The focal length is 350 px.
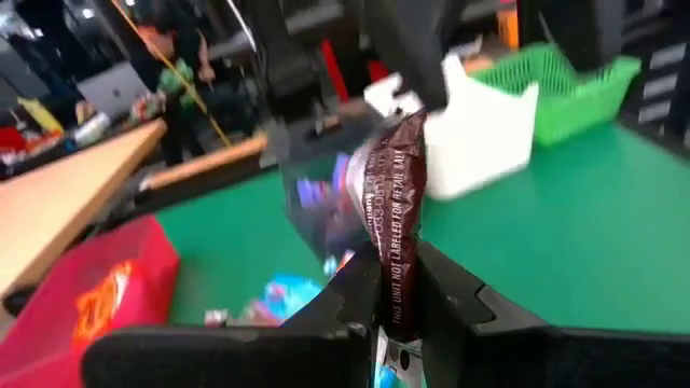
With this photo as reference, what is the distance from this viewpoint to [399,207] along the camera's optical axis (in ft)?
0.303

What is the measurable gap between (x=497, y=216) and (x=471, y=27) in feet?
1.868

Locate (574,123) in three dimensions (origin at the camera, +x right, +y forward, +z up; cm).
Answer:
(24.4, 37.4, 8.0)

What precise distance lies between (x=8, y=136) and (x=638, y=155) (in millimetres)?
2925

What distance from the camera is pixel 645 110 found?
53.1 centimetres

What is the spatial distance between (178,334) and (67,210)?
83.7 centimetres

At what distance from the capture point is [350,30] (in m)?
0.824

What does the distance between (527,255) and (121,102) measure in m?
2.210

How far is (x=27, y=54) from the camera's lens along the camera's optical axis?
252.2cm

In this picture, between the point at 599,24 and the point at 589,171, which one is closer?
the point at 599,24

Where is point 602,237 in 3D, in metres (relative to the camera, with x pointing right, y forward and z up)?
(0.203, 0.276, -0.032)

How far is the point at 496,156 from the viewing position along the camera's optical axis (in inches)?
14.00

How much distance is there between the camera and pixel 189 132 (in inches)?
78.99

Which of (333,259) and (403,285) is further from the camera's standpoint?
(333,259)

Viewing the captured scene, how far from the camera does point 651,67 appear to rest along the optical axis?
1.618 feet

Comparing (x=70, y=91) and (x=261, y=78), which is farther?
(x=70, y=91)

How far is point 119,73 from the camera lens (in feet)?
6.104
